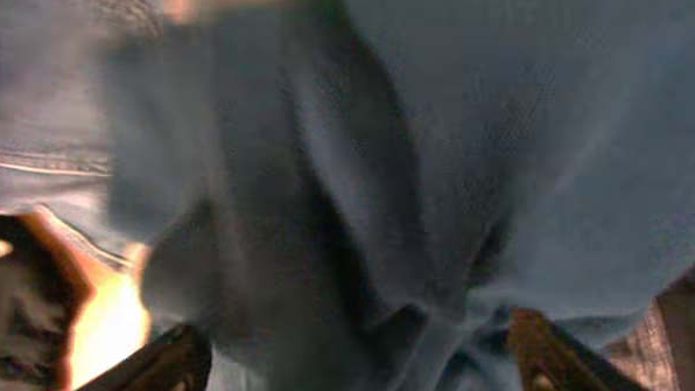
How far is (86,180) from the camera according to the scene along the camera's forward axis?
259mm

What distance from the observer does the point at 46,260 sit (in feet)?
1.100

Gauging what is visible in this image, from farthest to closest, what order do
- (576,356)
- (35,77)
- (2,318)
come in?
(2,318) > (35,77) > (576,356)

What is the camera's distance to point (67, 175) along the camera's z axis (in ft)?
0.857

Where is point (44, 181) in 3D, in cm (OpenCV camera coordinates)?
(-21.5, -1.0, 26.5)

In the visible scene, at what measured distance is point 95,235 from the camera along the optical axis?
268mm

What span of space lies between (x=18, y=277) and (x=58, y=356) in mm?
85

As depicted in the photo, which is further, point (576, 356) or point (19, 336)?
point (19, 336)

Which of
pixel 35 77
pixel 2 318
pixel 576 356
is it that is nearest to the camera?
pixel 576 356

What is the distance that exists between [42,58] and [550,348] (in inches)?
13.53

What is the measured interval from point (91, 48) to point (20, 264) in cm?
20.8

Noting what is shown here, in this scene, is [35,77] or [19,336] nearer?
[35,77]

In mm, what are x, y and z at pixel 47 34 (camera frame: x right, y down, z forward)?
(-211, -113, 264)

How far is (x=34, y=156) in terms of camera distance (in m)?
0.264

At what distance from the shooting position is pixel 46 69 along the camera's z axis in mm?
265

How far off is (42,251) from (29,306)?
48 millimetres

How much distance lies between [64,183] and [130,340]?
149 millimetres

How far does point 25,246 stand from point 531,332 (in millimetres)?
413

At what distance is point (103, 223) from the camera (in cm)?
26.3

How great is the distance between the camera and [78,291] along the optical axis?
33.7 cm

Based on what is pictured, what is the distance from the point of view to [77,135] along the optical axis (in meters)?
0.261

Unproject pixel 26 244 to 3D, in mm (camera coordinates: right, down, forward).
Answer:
(-287, 44, 334)
